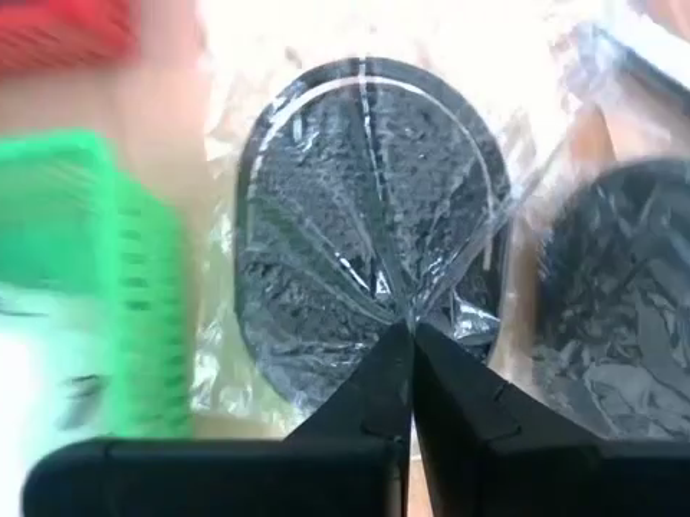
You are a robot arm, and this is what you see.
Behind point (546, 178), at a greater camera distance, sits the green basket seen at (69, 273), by 3.0 cm.
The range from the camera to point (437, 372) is 7.9 cm.
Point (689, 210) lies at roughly 14.8 cm from the camera.
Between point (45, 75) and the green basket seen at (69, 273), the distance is 8.2 cm.
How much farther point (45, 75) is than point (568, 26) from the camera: 3.5 cm.
